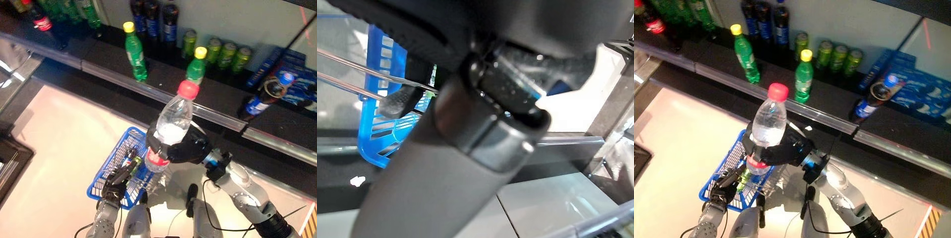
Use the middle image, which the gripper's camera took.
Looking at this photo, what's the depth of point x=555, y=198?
854 millimetres
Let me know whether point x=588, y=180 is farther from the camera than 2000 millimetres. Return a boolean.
false
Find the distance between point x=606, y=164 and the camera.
1128 millimetres
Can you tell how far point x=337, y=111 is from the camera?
535 millimetres
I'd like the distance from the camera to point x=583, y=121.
1072 millimetres
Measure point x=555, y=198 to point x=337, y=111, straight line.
1104 millimetres
